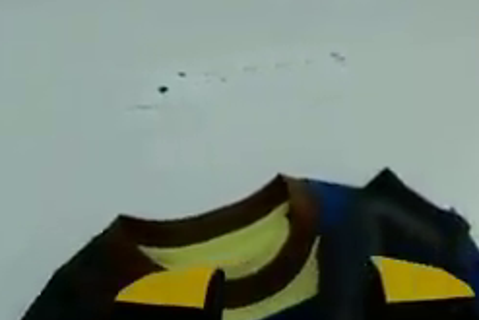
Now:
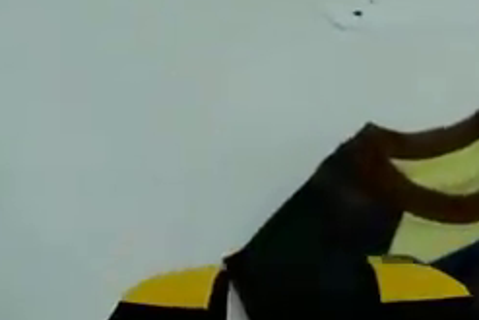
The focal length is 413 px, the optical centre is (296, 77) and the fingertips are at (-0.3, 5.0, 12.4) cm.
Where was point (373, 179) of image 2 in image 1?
[126, 268]
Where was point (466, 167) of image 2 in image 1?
[245, 247]
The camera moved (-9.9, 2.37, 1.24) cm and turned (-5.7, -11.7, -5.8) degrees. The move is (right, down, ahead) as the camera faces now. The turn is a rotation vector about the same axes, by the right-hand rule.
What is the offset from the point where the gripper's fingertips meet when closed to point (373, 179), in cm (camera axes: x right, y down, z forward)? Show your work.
In image 1: (126, 268)
Lens distortion: too large to triangulate
Depth ≈ 20.8 cm
Right of the camera ≈ 4.0 cm
Down from the camera ≈ 5.3 cm
From the fingertips = (right, down, depth) − fingertips = (4.0, 5.3, 20.8) − (-0.3, 5.0, 12.4) = (4.3, 0.3, 8.4) cm
Is that point where the fingertips would close? no
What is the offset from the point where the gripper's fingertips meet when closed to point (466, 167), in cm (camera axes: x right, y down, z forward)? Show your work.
In image 1: (245, 247)
Lens distortion: too large to triangulate
Depth ≈ 24.0 cm
Right of the camera ≈ 10.7 cm
Down from the camera ≈ 5.7 cm
From the fingertips = (right, down, depth) − fingertips = (10.7, 5.7, 24.0) − (-0.3, 5.0, 12.4) = (11.0, 0.7, 11.6) cm
Is that point where the fingertips would close? no
